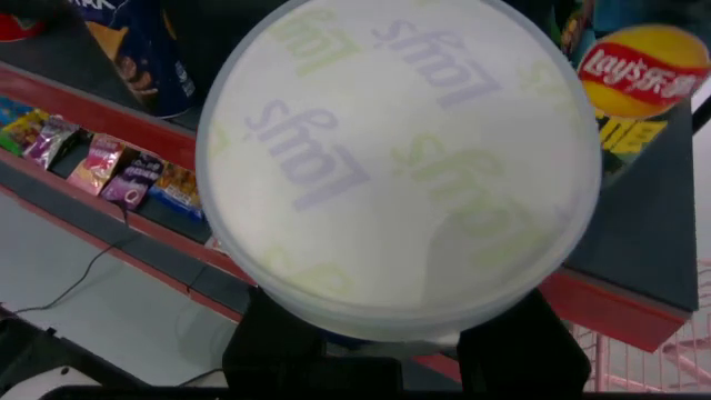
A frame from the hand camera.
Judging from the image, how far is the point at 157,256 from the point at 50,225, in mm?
535 millimetres
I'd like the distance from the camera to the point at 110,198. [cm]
83.8 centimetres
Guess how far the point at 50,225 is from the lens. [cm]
138.9 centimetres
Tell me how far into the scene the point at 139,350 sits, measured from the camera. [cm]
114.3 centimetres
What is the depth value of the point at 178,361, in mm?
1113 millimetres
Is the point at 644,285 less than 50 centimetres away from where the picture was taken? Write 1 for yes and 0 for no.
1
